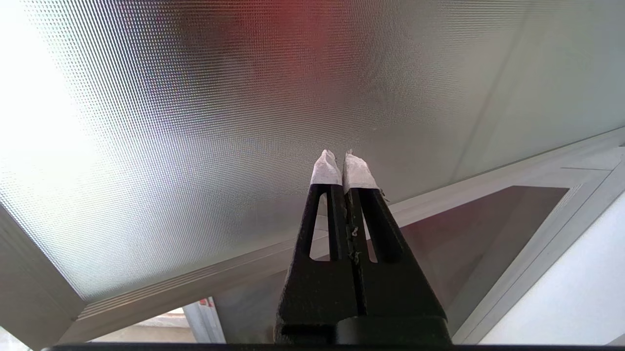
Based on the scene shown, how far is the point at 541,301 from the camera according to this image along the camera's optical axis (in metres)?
0.567

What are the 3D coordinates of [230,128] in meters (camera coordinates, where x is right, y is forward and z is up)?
(-0.028, 0.109, 0.017)

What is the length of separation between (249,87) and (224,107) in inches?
0.42

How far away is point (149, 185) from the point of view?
10.8cm

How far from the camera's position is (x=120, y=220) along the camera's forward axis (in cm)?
10.9

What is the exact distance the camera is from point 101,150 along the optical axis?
3.83 inches

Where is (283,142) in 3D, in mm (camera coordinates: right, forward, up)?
(-11, 120, 13)

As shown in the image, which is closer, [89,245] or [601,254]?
[89,245]

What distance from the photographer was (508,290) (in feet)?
1.999

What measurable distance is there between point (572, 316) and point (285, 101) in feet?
2.079

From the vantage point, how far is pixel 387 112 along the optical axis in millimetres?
133

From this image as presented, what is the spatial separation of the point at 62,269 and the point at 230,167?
6.8 centimetres

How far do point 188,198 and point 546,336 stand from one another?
69.5cm

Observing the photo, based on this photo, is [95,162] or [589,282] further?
[589,282]

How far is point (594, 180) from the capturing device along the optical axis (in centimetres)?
41.8

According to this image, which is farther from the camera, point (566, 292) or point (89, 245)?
point (566, 292)

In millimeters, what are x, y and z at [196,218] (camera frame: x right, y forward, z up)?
(-45, 121, -16)

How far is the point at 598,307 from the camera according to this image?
457 millimetres

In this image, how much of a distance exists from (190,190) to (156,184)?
0.011 metres

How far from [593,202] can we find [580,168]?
7.6cm

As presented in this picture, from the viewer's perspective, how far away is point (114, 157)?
0.325 ft
